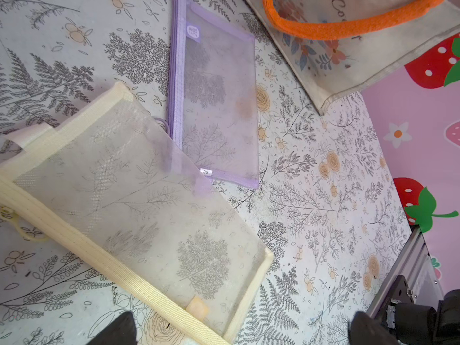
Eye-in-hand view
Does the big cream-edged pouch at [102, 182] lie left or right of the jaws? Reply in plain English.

The lateral correction needed for the big cream-edged pouch at [102, 182] is to the left.

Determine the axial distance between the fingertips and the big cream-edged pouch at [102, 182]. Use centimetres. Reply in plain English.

In the gripper's forward direction, the gap from the tips to the big cream-edged pouch at [102, 182] measures 10.6 centimeters.

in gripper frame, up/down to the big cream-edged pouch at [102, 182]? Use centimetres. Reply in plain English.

To line the gripper up with the big cream-edged pouch at [102, 182] in its own frame, it must move 1.4 centimeters up.

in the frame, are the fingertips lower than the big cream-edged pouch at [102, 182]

Yes.

